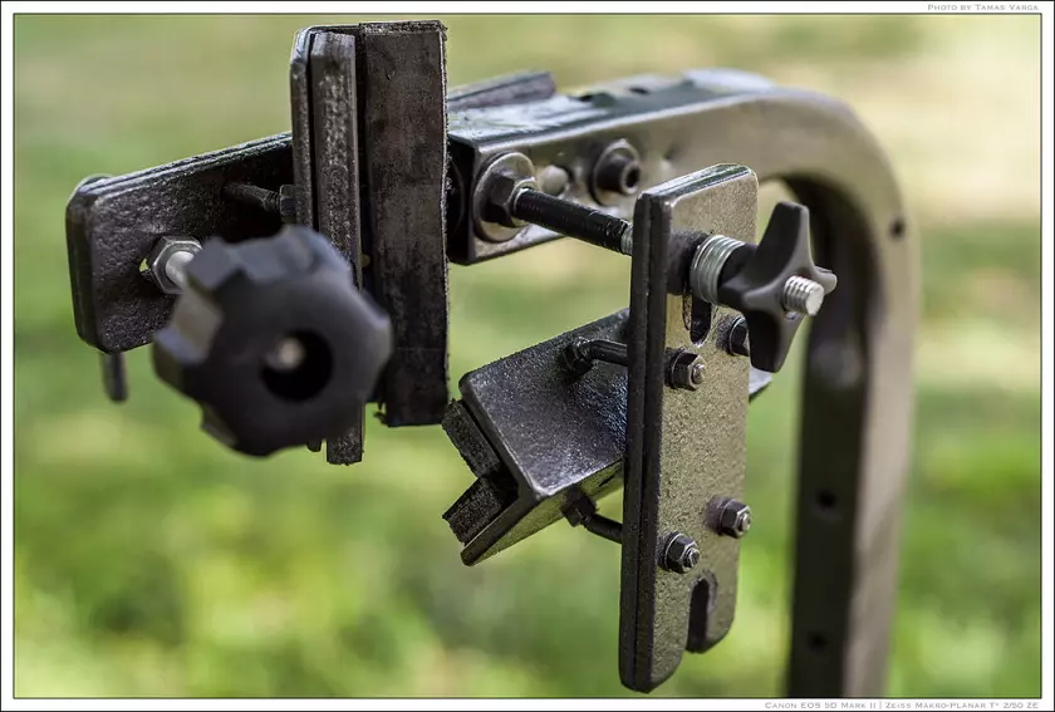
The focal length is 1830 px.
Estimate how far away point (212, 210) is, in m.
0.459
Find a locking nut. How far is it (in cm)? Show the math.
Location: (500, 196)
Endpoints: (486, 239), (515, 152)
Size in the image = sqrt((515 - 486)**2 + (239 - 152)**2) = 92 px
True size ~ 2.4 cm
Distance from the camera = focal length * true size / size in the image = 1830 * 2.4 / 92 = 47.7 cm
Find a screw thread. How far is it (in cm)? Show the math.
Location: (572, 220)
Endpoints: (513, 200), (631, 241)
Size in the image = sqrt((631 - 513)**2 + (241 - 200)**2) = 125 px
True size ~ 3.1 cm
Distance from the camera = focal length * true size / size in the image = 1830 * 3.1 / 125 = 45.4 cm
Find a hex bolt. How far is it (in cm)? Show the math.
Location: (616, 172)
Endpoints: (603, 204), (628, 142)
Size in the image = sqrt((628 - 603)**2 + (204 - 142)**2) = 67 px
True size ~ 1.9 cm
Distance from the camera = focal length * true size / size in the image = 1830 * 1.9 / 67 = 51.9 cm
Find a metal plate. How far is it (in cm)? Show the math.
Location: (680, 433)
Endpoints: (661, 682), (695, 173)
Size in the image = sqrt((695 - 661)**2 + (682 - 173)**2) = 510 px
True size ~ 12.4 cm
Distance from the camera = focal length * true size / size in the image = 1830 * 12.4 / 510 = 44.5 cm
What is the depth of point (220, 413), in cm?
36.6
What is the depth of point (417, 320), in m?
0.465
